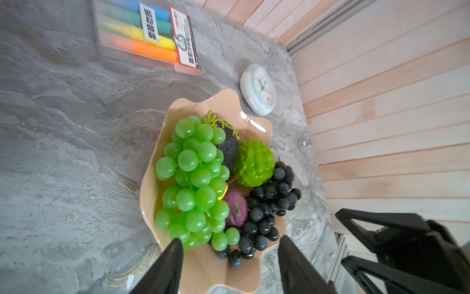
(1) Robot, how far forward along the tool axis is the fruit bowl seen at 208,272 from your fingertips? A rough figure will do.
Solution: 2 inches
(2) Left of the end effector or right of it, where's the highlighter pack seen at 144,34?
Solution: left
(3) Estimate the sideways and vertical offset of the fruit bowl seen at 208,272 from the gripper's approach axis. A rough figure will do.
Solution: left 1 inch / down 5 inches
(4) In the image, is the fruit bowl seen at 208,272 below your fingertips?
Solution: yes
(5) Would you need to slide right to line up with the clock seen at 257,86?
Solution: yes
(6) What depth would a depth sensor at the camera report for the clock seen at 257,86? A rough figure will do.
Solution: 15 inches
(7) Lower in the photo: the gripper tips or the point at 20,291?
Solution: the point at 20,291
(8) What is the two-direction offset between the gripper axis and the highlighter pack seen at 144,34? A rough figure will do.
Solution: left 4 inches / up 5 inches
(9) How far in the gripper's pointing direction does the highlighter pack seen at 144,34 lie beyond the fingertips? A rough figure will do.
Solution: 8 inches
